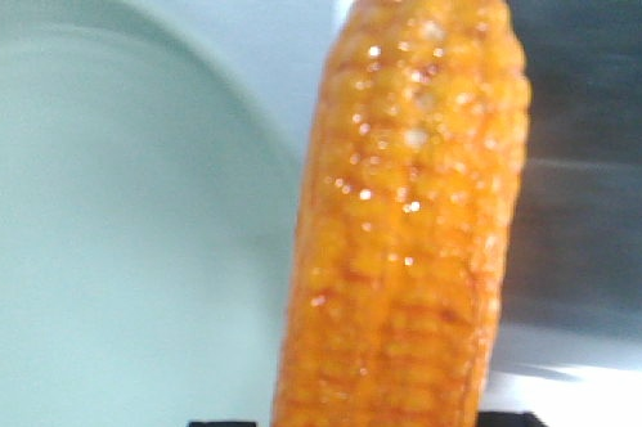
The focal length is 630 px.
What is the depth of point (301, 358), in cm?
10.1
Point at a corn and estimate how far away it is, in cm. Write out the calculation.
Location: (411, 185)
Edges: (291, 294), (496, 327)
Apparent size = sqrt((496 - 291)^2 + (327 - 294)^2) = 208 px
Actual size: about 3.3 cm
Distance = focal length * actual size / apparent size = 630 * 3.3 / 208 = 10.0 cm
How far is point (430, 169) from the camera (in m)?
0.10
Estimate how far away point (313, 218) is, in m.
0.10
